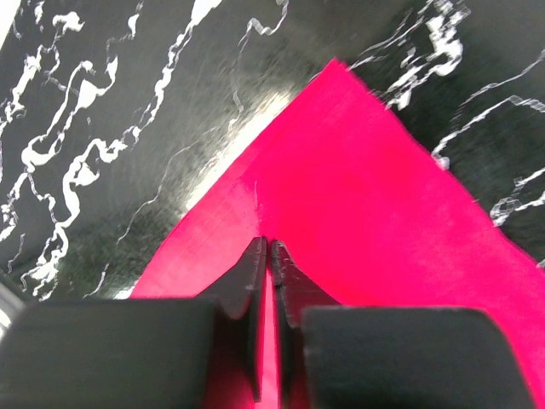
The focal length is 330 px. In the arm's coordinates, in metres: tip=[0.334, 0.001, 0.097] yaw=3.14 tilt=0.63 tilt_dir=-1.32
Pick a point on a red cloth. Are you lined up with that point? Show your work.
Red cloth: at (335, 182)
Spot straight below the gripper: (292, 207)
Offset right in the image ≈ 0.028 m
Offset up in the image ≈ 0.018 m
Image right, in the arm's axes = (cos(yaw), sin(yaw)) = (cos(3.14), sin(3.14)) = (-1.000, 0.002)
Image up, in the arm's axes = (-sin(yaw), cos(yaw)) = (-0.002, -1.000)
Move = offset right × image right + offset up × image up = 0.028 × (-1.000, 0.002) + 0.018 × (-0.002, -1.000) = (-0.028, -0.018) m
New position = tip + move = (0.334, 0.001) + (-0.028, -0.018) = (0.306, -0.017) m
Length of the move = √((-0.028)² + (-0.018)²) = 0.033 m
Lined up (within 0.02 m)? 0.033 ≥ 0.02, so no
